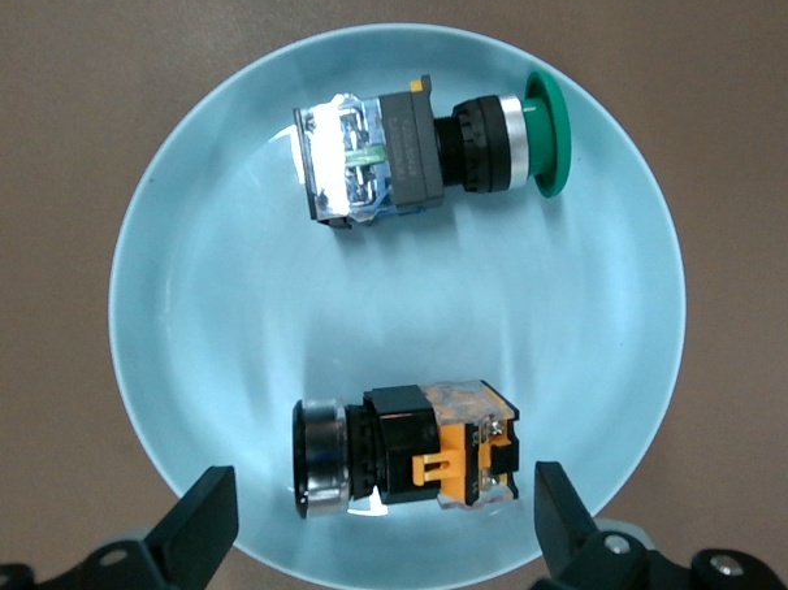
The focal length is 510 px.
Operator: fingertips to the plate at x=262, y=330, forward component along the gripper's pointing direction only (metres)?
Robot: about 0.015 m
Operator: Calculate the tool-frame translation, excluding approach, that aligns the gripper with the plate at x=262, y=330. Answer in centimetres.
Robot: left 4.5 cm, then up 4.5 cm
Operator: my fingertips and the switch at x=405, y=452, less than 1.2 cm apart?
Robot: nope
